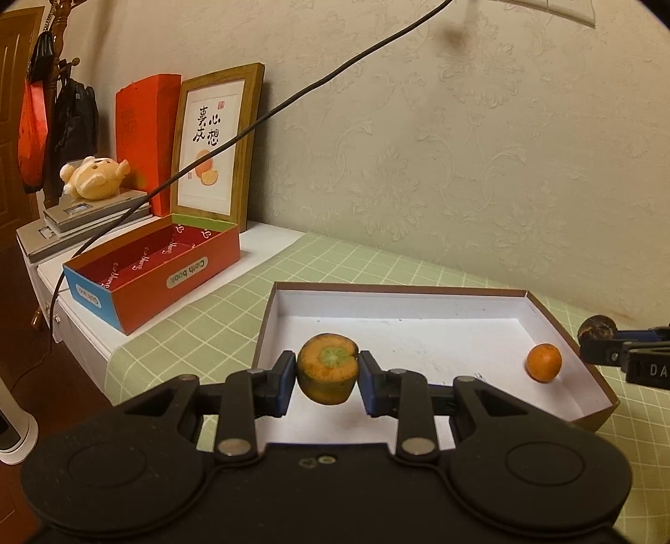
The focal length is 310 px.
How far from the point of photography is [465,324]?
35.9cm

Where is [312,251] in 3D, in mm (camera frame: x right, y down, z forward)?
(-26, -53, 512)

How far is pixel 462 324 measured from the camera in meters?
0.36

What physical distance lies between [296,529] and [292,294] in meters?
0.31

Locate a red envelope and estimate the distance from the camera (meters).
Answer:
[144,138], 0.618 meters

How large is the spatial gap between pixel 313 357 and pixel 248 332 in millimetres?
203

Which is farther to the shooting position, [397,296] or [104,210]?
[104,210]

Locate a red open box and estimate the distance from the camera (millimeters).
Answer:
[167, 268], 347 millimeters

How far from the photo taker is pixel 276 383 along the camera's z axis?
0.360 feet

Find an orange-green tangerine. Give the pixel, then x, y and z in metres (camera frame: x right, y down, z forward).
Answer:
(328, 368), at (0.000, 0.038, 0.140)

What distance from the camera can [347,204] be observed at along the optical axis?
1.858ft

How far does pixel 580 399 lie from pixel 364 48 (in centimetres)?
59.6

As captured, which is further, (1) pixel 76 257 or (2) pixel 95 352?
(1) pixel 76 257

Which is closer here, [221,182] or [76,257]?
[76,257]

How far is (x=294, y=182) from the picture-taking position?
599 millimetres

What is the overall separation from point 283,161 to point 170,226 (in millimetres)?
255

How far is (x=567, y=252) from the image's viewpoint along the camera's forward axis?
0.41 metres

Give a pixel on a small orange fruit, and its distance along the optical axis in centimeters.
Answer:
(544, 362), 25.7 centimeters

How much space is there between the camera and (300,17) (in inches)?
17.17

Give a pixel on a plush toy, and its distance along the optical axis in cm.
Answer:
(94,175), 57.4 cm

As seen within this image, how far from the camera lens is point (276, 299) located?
344 millimetres

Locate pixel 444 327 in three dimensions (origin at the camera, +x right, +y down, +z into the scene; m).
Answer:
(0.139, 0.051, 0.355)
